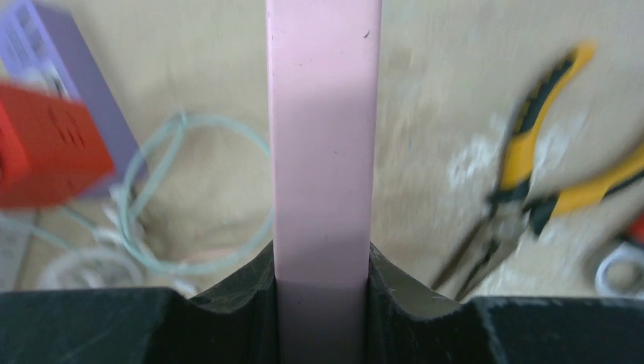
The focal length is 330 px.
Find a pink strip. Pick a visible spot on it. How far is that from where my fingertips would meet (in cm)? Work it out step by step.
Where the fingertips would meet: at (323, 244), depth ≈ 14.8 cm
Pink strip: at (323, 32), depth ≈ 7.8 cm
Ahead = object depth - fingertip depth = 7.8 - 14.8 = -7.0 cm
Right of the fingertips ≈ 0.1 cm
Down from the fingertips ≈ -6.3 cm
Total distance = sqrt(ahead^2 + right^2 + down^2) = sqrt((-7.0)^2 + 0.1^2 + (-6.3)^2) = 9.4 cm
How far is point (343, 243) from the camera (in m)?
0.092
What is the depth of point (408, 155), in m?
0.209
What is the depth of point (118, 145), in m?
0.241
